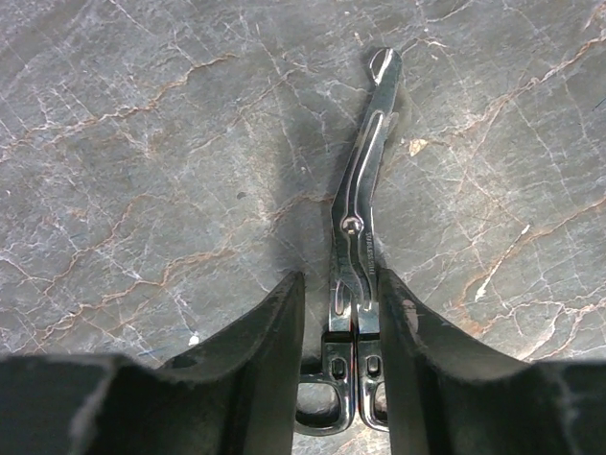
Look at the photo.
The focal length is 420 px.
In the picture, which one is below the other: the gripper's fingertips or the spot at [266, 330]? the spot at [266, 330]
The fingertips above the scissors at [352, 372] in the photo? yes
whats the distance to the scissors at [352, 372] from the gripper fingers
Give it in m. 0.040 metres
